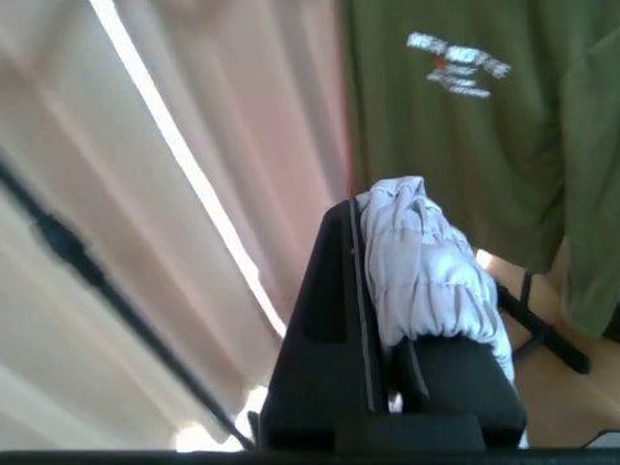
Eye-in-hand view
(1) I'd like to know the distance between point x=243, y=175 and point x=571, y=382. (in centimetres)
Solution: 93.1 centimetres.
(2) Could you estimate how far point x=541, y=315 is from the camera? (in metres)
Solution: 1.101 metres.
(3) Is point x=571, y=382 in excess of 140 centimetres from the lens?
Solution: No.
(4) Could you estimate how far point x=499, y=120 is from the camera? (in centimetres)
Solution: 56.0 centimetres.
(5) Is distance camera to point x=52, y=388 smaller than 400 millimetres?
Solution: No.
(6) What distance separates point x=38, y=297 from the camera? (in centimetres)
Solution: 66.6 centimetres.
